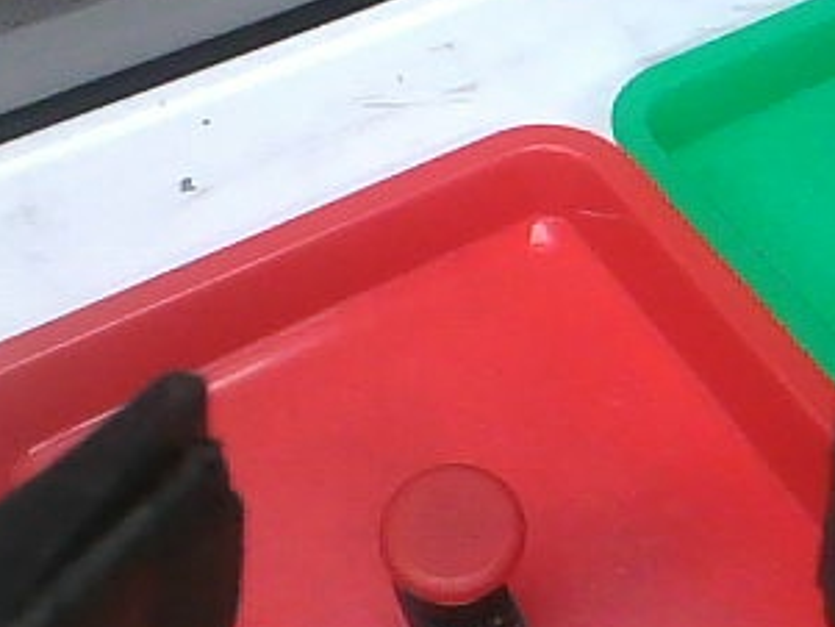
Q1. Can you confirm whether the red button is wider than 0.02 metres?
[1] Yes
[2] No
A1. [1] Yes

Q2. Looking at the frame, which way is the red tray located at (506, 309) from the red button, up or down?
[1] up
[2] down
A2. [1] up

